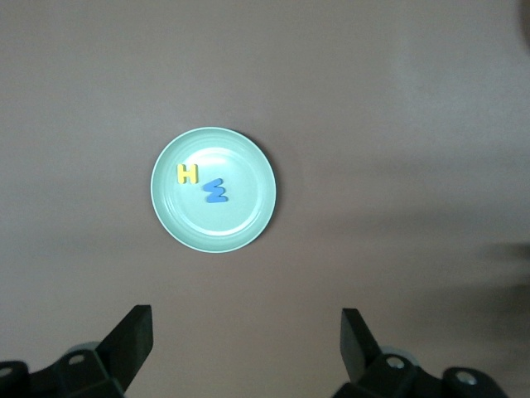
Which way is the mint green plate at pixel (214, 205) from the hand, and how far along each of the hand's axes, in cm? Number only. Positive means right and down and forward.
(-7.8, -2.6, 36.8)

